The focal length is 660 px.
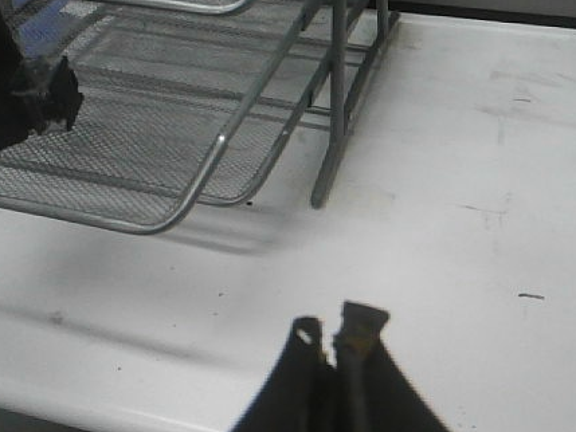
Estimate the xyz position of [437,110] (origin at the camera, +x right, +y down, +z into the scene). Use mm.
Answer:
(125, -88, 544)

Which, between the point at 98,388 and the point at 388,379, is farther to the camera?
the point at 98,388

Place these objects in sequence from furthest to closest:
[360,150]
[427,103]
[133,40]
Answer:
1. [133,40]
2. [427,103]
3. [360,150]

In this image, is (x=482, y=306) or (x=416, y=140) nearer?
(x=482, y=306)

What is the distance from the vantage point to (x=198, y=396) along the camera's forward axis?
36.9 cm

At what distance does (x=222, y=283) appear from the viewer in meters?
0.424

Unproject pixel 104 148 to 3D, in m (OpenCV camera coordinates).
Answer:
(-0.139, -0.052, 0.510)

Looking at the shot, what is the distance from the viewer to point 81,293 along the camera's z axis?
42.5 centimetres

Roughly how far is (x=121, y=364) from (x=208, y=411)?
61 millimetres

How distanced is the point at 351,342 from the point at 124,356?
312 mm

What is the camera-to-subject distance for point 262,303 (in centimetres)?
41.1

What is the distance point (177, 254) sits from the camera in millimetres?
444

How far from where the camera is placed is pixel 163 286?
0.425 metres

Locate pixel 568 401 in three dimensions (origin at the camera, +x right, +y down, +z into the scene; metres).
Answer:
(0.149, 0.099, 0.352)

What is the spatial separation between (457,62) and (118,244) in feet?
1.122

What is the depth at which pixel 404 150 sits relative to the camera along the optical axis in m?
0.509

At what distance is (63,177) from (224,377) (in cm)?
18.1

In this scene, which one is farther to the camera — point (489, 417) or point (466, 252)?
point (466, 252)

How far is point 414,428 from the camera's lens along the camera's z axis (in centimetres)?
7.8

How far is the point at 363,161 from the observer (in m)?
0.502

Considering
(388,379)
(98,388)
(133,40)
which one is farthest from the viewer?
(133,40)

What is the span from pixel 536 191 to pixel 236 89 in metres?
0.255

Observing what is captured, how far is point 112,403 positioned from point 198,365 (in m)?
0.049
